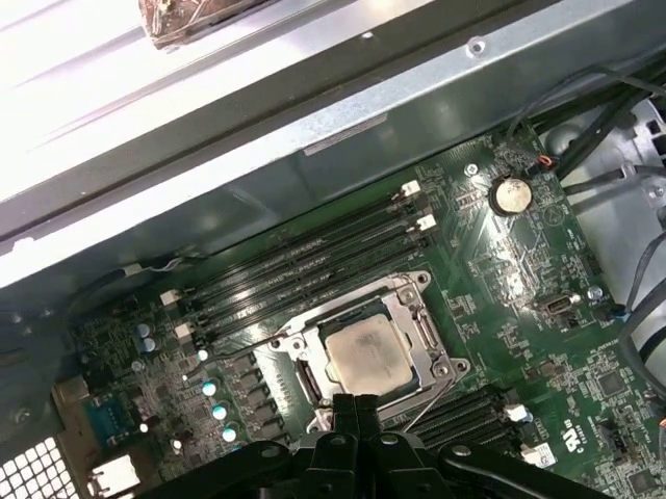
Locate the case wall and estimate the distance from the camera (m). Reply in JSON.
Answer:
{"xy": [311, 136], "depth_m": 0.096}

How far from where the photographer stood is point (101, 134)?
275mm

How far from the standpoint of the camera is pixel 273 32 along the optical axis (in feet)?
0.89

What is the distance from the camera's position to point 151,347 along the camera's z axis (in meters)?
0.24

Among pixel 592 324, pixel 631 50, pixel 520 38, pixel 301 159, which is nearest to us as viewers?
pixel 520 38

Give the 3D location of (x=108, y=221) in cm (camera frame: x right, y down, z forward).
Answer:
(-5.2, -0.8, 9.6)

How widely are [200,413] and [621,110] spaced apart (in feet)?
1.01

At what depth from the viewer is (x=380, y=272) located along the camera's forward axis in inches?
9.48

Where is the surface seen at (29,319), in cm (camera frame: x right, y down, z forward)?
(-13.7, 3.0, 18.6)

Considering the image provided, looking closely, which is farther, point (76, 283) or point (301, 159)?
point (76, 283)

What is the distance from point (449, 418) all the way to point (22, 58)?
362 mm

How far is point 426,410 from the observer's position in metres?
0.24

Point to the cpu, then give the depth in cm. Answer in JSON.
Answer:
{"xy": [364, 353], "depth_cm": 23.3}

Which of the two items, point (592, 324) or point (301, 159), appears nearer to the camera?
point (301, 159)

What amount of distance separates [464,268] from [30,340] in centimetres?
22.3

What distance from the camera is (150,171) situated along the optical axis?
0.10 metres

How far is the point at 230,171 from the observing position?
0.315ft

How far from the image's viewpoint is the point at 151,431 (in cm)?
24.3

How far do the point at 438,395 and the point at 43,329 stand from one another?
0.21 meters
